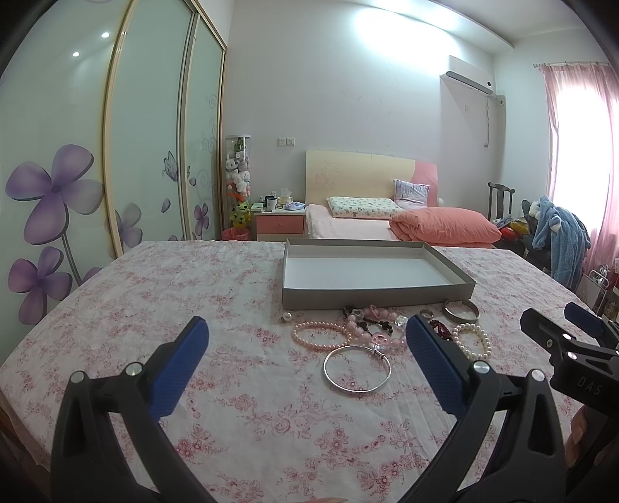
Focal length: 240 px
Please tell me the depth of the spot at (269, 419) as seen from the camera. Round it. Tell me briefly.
The camera is 7 inches from the spot at (269, 419).
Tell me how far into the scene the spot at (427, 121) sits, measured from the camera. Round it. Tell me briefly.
About 84 inches from the camera.
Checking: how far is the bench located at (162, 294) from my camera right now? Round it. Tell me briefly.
About 13 inches from the camera.
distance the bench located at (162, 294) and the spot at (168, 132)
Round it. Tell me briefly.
Roughly 53 inches in a straight line.
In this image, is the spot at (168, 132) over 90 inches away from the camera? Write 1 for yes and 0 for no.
0
